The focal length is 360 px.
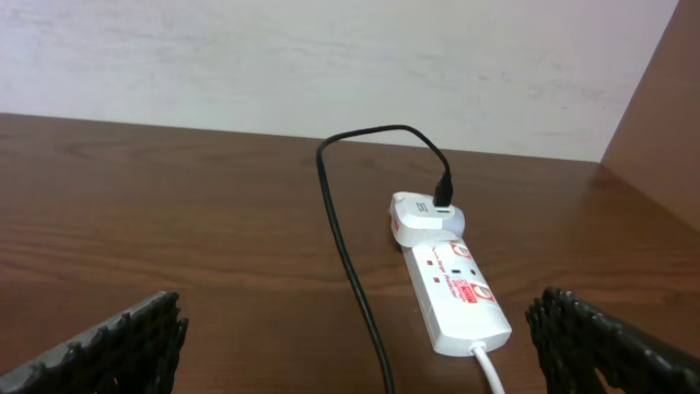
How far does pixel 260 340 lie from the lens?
0.883 feet

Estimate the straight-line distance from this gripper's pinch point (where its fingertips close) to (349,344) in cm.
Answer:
19.7

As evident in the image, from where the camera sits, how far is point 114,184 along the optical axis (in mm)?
430

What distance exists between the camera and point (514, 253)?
396 millimetres

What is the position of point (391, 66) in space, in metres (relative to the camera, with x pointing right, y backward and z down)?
(0.071, -0.566, -0.206)

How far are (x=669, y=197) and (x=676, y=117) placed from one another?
0.124m

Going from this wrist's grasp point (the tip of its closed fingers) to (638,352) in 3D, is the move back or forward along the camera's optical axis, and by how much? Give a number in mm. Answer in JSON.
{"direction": "back", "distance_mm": 35}

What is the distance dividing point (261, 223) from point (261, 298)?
0.107 m

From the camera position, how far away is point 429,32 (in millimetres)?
543

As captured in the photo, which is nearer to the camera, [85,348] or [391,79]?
[85,348]

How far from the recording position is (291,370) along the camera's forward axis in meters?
0.252

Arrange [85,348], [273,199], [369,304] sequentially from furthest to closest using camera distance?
1. [273,199]
2. [369,304]
3. [85,348]

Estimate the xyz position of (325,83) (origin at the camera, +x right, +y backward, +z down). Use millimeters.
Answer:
(-34, -574, -180)

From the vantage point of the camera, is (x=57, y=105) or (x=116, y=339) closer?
(x=116, y=339)

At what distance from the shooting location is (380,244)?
0.382 meters

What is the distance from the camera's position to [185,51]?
1.739 ft

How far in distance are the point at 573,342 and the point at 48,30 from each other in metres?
0.686

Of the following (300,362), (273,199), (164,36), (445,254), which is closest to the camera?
(300,362)

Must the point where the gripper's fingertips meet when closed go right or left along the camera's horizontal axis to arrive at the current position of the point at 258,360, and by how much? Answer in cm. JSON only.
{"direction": "left", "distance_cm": 6.4}

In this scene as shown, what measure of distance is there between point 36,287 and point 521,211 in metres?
0.522

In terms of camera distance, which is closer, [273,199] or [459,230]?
[459,230]

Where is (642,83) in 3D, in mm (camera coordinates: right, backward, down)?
(506, -601, -191)

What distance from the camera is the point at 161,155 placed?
19.82 inches

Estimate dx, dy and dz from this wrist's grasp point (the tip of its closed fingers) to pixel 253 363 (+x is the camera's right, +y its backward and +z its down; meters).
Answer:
(-0.067, -0.158, 0.086)

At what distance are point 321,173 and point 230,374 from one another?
0.300 meters

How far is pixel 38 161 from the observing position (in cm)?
45.6

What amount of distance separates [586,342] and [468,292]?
0.244 metres
